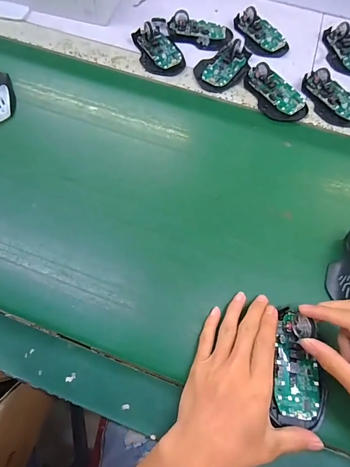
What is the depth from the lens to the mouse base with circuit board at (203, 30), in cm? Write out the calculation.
Edges: (168, 21), (226, 44)
Physical size across the view ~ 11.1 cm
Size in pixels = sqrt((226 - 168)**2 + (44 - 21)**2) = 62 px
Focal length ~ 290 px
Distance from the camera = focal length * physical size / size in pixels = 290 * 11.1 / 62 = 51.9 cm
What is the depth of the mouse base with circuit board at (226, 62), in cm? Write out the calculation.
Edges: (199, 85), (250, 52)
Physical size across the view ~ 10.1 cm
Size in pixels = sqrt((250 - 199)**2 + (85 - 52)**2) = 61 px
Distance from the camera = focal length * physical size / size in pixels = 290 * 10.1 / 61 = 48.0 cm
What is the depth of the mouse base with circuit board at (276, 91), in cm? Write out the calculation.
Edges: (247, 71), (301, 119)
Physical size across the view ~ 11.4 cm
Size in pixels = sqrt((301 - 247)**2 + (119 - 71)**2) = 72 px
Distance from the camera = focal length * physical size / size in pixels = 290 * 11.4 / 72 = 45.9 cm
